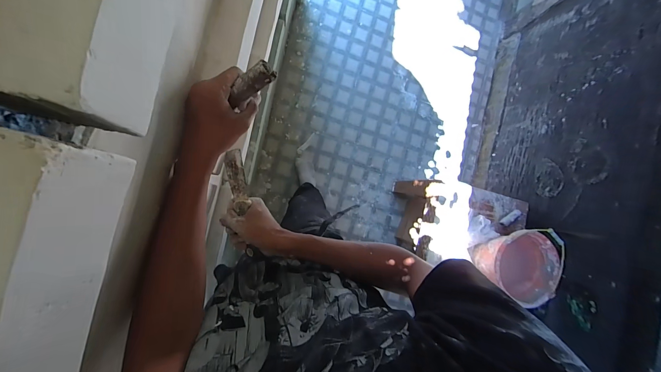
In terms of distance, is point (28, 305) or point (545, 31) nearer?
point (28, 305)

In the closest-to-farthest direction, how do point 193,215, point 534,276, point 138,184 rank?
1. point 138,184
2. point 193,215
3. point 534,276

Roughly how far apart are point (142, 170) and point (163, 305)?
0.509 ft

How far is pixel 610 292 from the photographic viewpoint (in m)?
0.868

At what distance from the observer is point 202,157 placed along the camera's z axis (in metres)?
0.360

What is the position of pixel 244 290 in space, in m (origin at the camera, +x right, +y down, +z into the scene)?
(-0.131, 0.158, 0.424)

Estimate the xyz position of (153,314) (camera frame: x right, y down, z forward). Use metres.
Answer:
(-0.198, 0.144, 0.314)

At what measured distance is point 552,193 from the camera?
1.165 metres

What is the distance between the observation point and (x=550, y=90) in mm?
1309

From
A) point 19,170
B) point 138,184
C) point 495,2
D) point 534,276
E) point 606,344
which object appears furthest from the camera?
point 495,2

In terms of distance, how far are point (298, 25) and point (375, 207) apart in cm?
108.7

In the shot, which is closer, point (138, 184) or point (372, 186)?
point (138, 184)

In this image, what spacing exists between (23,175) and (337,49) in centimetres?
166.3

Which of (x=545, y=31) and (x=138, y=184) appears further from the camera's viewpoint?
(x=545, y=31)

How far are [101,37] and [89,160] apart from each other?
0.064 m

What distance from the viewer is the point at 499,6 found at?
1659mm

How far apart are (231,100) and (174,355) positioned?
310 mm

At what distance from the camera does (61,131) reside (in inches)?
7.45

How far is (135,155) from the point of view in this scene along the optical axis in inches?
11.16

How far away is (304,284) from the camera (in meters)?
0.419

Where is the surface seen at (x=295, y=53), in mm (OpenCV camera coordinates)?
(-193, -721, 1528)

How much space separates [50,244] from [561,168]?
4.924 feet

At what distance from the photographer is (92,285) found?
179mm
